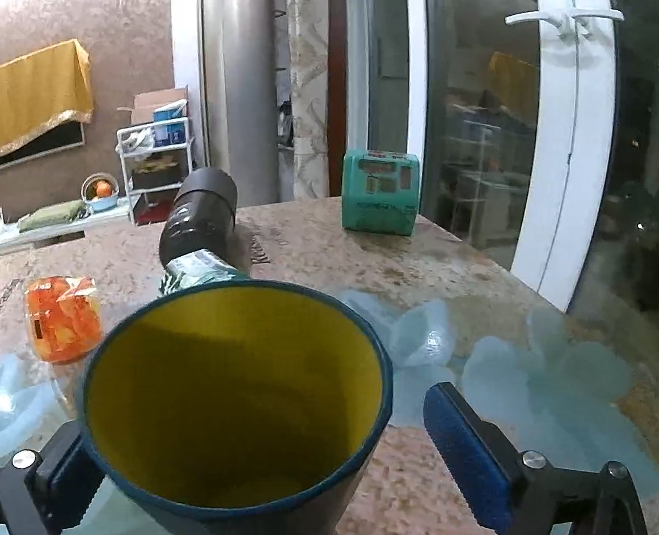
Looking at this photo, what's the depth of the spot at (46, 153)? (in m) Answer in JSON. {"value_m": 1.438}
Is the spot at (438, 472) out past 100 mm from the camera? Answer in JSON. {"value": true}
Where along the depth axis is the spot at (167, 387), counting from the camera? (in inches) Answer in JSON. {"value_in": 3.9}
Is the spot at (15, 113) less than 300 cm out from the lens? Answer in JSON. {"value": true}
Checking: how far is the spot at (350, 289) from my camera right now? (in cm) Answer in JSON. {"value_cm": 32.4}
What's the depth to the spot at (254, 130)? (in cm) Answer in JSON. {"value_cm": 157.0}
